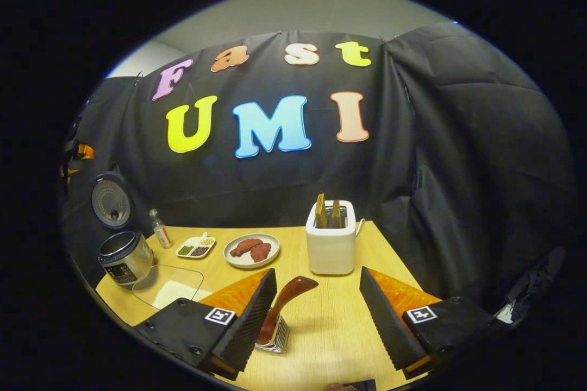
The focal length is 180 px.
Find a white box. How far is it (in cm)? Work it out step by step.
Position in the image: (329, 240)
Edge pixels: (306, 237), (355, 237)
Apparent size = 355 − 306 = 49 px
Actual size ≈ 11.8 cm
Depth = focal length × actual size ÷ apparent size = 180 × 11.8 ÷ 49 = 43.3 cm
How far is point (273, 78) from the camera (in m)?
0.66
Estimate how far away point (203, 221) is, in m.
0.80
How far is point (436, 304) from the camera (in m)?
0.06
